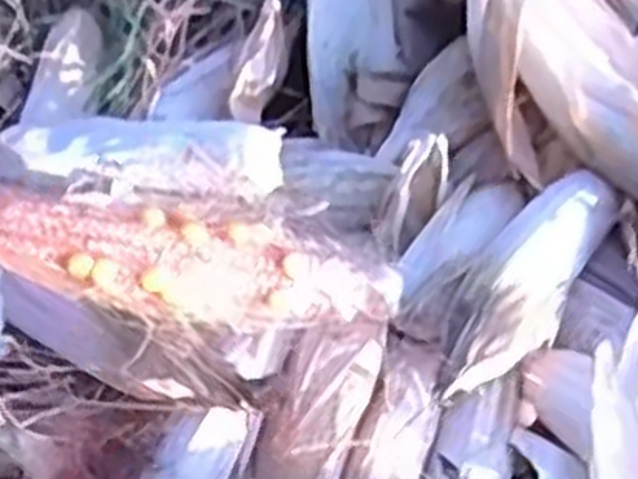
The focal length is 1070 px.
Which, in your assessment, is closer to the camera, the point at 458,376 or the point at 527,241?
the point at 458,376

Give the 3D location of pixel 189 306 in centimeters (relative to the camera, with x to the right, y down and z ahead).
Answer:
(-4.7, 2.4, 38.1)

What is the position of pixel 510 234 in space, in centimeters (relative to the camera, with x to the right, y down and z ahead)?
(13.5, -0.3, 76.3)

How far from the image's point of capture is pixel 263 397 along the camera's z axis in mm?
683

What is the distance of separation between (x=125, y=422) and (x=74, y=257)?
34.9cm

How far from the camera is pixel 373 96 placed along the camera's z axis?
889 millimetres

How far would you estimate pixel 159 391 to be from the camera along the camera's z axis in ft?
2.277

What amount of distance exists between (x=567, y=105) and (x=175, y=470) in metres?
0.384

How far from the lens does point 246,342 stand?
2.357 feet

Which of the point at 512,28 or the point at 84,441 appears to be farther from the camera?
the point at 512,28

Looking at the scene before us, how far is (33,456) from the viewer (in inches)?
26.24

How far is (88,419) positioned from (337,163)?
282mm

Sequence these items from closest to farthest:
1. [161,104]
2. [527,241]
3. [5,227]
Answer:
[5,227]
[527,241]
[161,104]

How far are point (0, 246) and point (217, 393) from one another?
34.6cm

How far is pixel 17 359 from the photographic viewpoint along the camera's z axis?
0.733 meters

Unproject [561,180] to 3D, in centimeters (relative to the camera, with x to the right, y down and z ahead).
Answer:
(18.1, -4.3, 81.3)

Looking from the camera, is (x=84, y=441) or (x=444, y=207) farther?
(x=444, y=207)

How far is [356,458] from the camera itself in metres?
0.706

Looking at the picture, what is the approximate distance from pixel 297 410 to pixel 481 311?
13.7cm

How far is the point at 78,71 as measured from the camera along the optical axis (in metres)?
0.895

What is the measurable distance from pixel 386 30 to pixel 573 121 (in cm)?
20.9

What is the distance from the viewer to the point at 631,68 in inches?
33.26

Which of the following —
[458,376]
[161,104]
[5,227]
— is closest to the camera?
[5,227]
